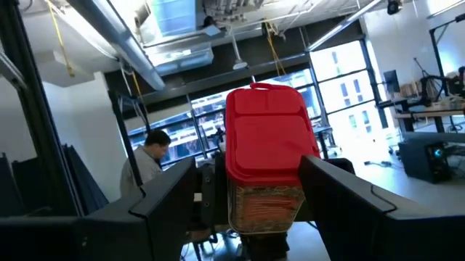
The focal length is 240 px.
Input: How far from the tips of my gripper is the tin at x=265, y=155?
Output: 1.4 centimeters
